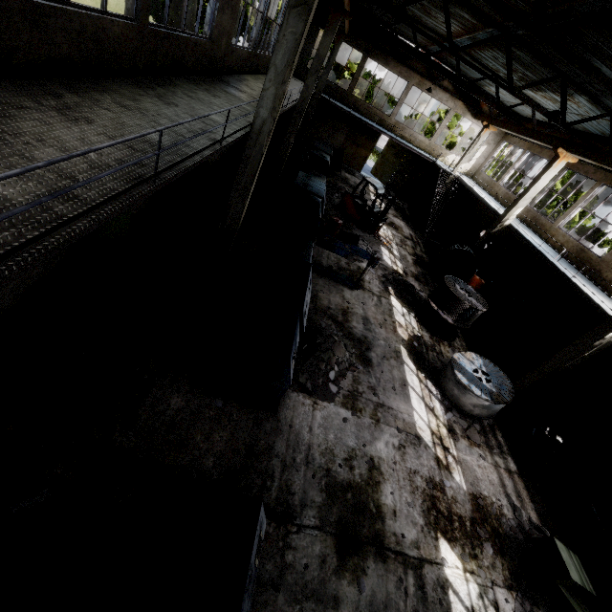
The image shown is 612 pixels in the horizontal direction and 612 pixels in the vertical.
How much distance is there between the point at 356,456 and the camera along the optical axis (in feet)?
23.1

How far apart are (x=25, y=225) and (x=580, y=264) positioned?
788 inches

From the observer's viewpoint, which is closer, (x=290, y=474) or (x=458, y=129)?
(x=290, y=474)

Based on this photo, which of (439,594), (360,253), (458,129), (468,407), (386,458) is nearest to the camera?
(439,594)

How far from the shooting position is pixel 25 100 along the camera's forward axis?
3.94 m

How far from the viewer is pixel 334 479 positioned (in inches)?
253

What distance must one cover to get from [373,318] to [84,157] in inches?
384

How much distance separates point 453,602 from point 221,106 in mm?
12052

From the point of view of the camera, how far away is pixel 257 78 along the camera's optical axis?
48.0 ft

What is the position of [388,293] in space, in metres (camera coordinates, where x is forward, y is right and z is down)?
(13.65, 3.69, -0.58)

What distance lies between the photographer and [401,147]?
2788 cm

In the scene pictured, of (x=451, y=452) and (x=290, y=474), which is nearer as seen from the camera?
(x=290, y=474)

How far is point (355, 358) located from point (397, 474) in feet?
11.0

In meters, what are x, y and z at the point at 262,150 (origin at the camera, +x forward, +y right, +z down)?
(7.60, -1.08, -3.86)

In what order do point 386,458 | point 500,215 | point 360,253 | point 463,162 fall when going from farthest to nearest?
point 463,162
point 500,215
point 360,253
point 386,458

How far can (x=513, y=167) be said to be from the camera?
74.6ft

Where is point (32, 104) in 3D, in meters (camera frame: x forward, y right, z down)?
(3.94, -3.53, -2.59)

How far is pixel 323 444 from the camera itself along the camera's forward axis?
272 inches

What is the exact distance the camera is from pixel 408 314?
13047 millimetres

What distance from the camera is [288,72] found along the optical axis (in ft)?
21.9

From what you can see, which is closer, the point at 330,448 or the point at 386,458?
the point at 330,448

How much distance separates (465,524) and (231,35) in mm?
16076

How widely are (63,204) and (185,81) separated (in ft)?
24.2
